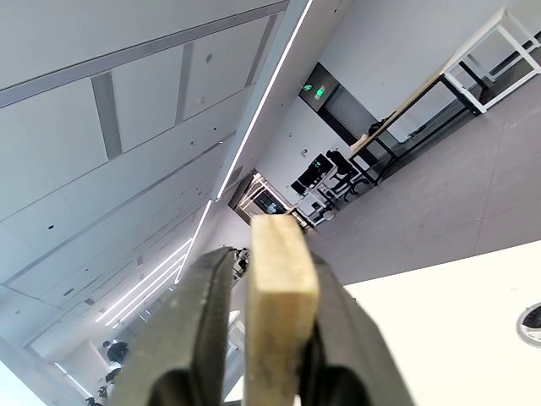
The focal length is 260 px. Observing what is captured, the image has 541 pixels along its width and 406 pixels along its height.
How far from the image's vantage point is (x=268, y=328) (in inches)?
2.49

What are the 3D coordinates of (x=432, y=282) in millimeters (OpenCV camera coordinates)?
(278, 104, 435)

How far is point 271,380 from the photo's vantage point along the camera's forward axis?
69mm

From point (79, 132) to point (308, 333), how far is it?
2359 millimetres

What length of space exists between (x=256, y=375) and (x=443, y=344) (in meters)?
0.372

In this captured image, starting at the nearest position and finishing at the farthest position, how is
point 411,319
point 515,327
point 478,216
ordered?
point 515,327
point 411,319
point 478,216

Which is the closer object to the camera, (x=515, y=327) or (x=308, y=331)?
(x=308, y=331)

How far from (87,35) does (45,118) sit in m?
0.582

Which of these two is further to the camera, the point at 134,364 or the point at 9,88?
the point at 9,88

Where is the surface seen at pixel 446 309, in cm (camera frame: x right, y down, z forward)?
(25.9, 12.8, 37.2)

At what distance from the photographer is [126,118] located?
82.11 inches

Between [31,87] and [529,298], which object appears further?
[31,87]

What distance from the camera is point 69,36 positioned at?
4.527ft

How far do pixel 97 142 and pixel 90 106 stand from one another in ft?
1.093

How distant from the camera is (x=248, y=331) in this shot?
0.069m

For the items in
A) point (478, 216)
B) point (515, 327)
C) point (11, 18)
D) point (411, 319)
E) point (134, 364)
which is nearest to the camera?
point (134, 364)

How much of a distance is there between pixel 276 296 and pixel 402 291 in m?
0.502

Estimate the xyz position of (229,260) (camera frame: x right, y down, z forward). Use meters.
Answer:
(-0.014, 0.014, 0.090)

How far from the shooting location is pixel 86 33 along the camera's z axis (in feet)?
4.690

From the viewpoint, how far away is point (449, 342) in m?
0.330

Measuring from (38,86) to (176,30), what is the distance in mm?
969

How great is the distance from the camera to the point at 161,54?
74.96 inches

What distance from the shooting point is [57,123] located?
168.6 cm
